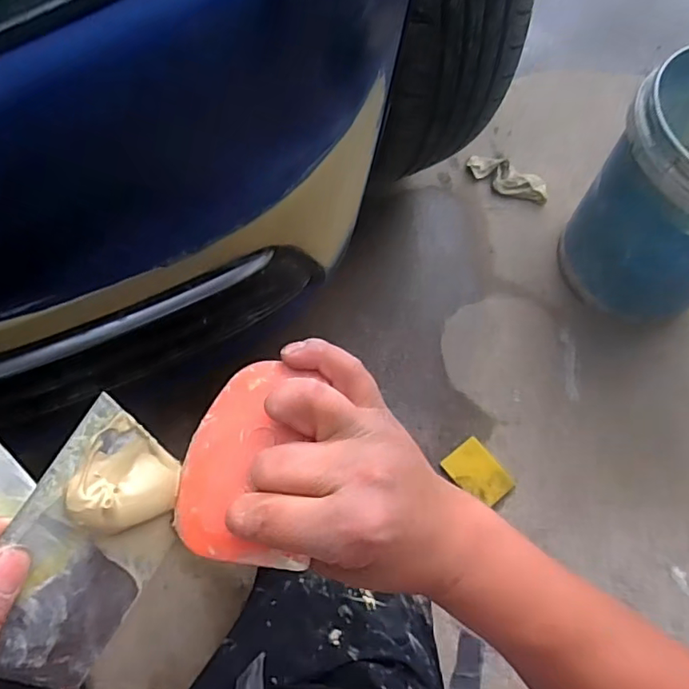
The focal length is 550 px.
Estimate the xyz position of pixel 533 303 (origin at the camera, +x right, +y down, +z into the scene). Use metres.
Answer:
(0.347, -0.076, 1.012)

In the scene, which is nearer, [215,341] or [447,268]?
[215,341]

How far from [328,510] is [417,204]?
917 mm

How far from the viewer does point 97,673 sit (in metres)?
0.778

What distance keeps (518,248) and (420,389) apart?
1.215ft

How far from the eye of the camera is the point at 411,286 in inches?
39.81

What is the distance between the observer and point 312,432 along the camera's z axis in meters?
0.272

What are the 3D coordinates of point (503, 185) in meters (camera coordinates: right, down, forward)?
(0.317, -0.318, 1.101)

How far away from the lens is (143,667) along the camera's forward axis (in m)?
0.779

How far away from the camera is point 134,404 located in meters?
0.578

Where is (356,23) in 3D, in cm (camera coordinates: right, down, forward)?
(0.8, -22.7, 39.0)

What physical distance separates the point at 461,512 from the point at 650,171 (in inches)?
25.36

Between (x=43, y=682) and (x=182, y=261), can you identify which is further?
(x=182, y=261)

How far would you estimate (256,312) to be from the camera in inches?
22.04

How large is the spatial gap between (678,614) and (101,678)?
2.726 feet

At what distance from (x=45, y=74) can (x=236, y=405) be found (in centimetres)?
22.4

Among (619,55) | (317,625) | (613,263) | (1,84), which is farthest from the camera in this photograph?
(619,55)

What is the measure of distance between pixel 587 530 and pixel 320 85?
29.84 inches

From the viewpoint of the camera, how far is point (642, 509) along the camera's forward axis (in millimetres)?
860

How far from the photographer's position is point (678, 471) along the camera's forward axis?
0.873 metres

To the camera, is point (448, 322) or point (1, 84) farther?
point (448, 322)

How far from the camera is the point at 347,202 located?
552 mm

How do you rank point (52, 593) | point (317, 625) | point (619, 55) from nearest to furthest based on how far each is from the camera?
point (52, 593), point (317, 625), point (619, 55)
